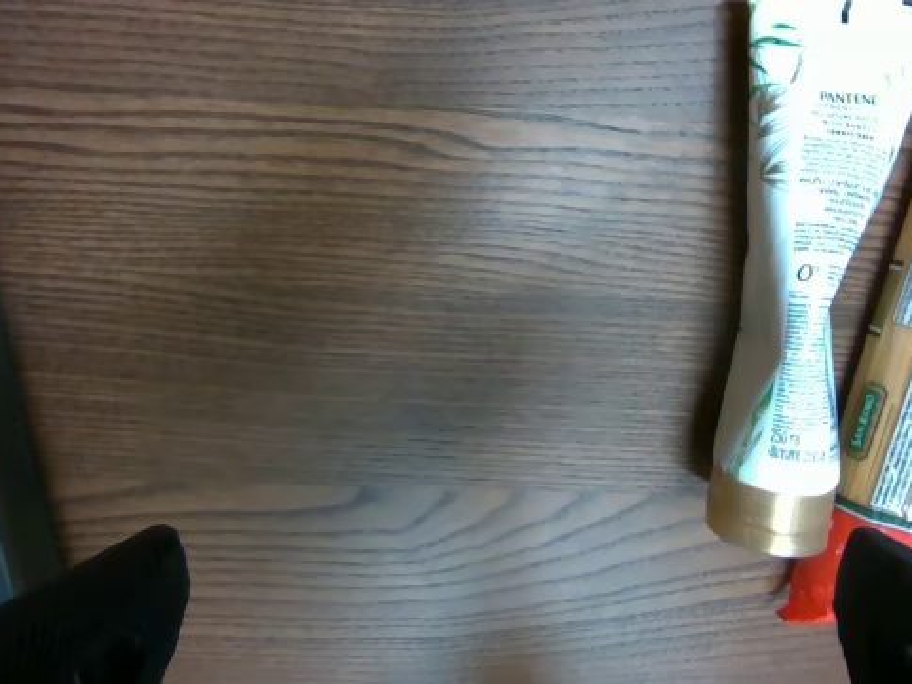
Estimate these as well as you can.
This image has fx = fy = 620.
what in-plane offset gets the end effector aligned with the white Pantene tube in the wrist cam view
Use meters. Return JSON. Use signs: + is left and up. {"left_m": -0.121, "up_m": 0.069}
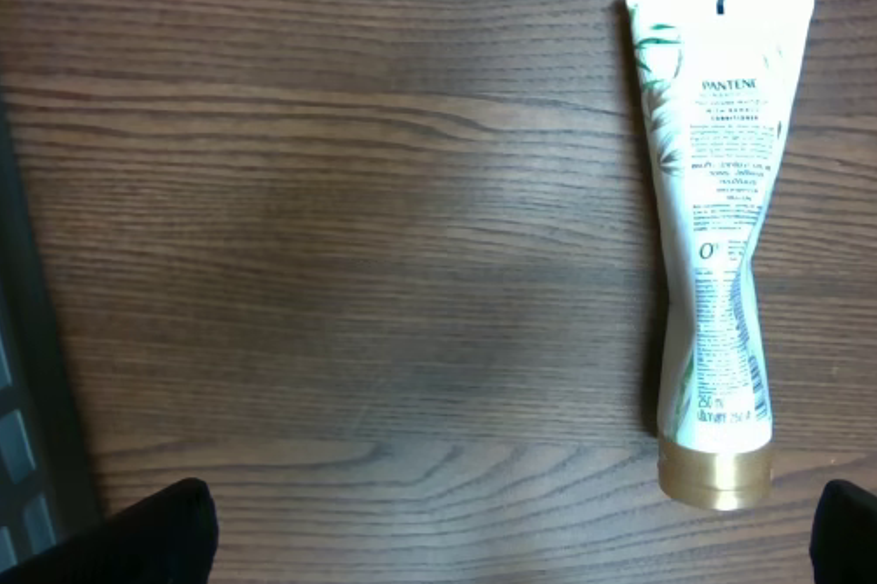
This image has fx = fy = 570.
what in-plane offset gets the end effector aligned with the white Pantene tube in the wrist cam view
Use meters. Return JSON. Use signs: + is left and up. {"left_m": -0.084, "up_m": 0.068}
